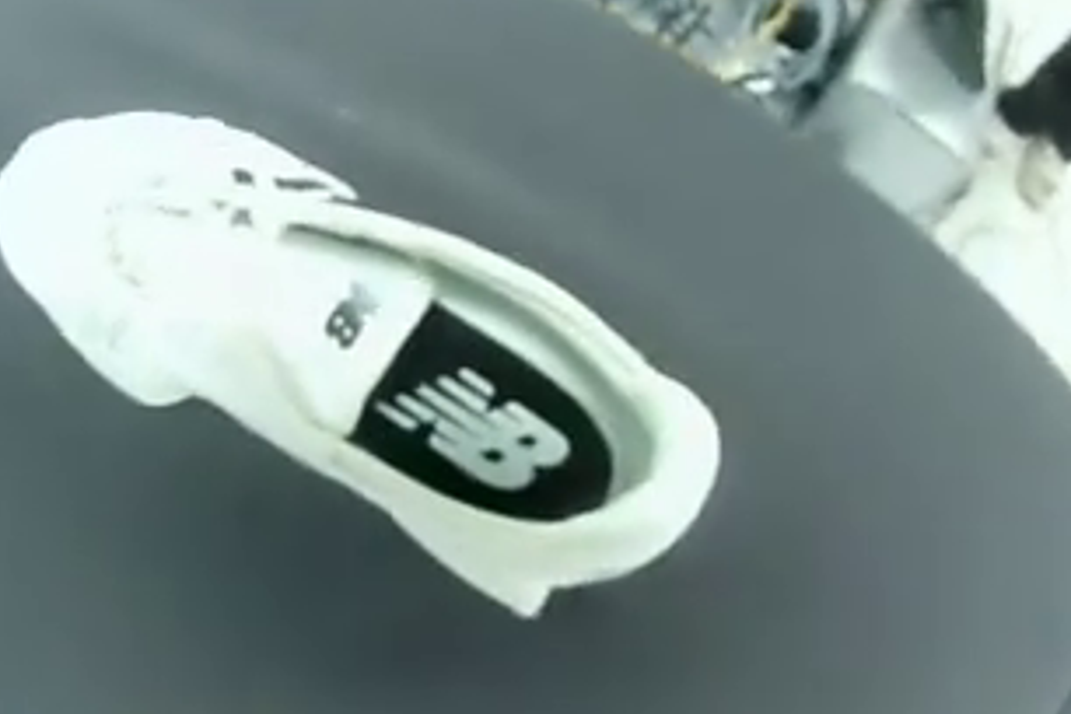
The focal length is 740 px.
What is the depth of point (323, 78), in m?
0.29
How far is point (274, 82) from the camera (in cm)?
28.9
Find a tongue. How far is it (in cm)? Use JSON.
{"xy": [341, 313], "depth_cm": 19.3}
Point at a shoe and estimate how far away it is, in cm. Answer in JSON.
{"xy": [201, 260], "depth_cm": 20.3}
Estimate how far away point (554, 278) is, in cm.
29.3
